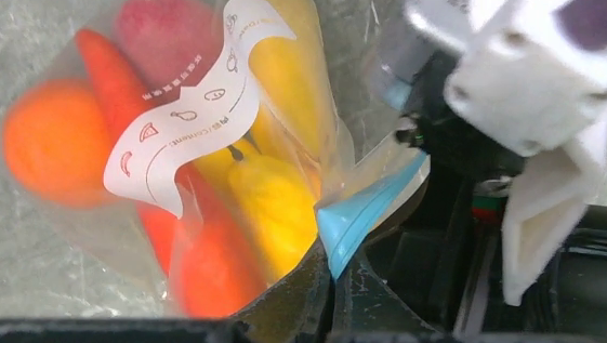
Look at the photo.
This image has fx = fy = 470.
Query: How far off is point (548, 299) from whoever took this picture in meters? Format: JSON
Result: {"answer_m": 0.123}
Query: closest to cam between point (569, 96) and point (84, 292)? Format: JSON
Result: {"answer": "point (569, 96)"}
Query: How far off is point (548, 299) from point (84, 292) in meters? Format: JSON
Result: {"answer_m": 0.309}
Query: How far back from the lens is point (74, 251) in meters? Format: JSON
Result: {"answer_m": 0.335}
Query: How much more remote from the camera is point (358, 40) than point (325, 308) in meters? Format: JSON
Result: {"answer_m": 0.261}
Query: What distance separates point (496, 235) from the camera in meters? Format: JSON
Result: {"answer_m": 0.145}
